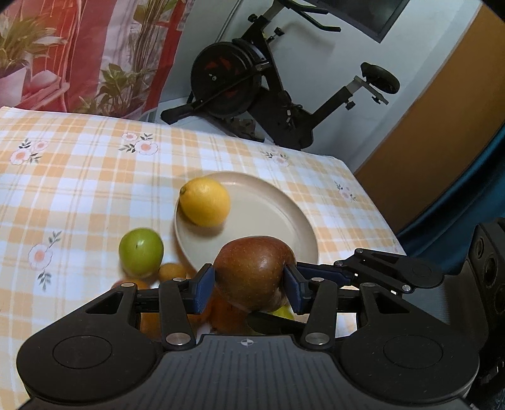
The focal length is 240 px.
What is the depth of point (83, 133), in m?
0.297
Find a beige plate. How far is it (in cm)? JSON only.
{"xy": [278, 221], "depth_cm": 34.8}
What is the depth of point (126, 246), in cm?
19.4
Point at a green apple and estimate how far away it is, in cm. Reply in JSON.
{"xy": [141, 252], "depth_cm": 19.6}
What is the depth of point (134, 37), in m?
0.520
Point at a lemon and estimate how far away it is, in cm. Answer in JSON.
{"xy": [205, 202], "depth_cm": 25.3}
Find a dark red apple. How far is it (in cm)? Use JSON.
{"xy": [252, 271], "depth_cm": 14.2}
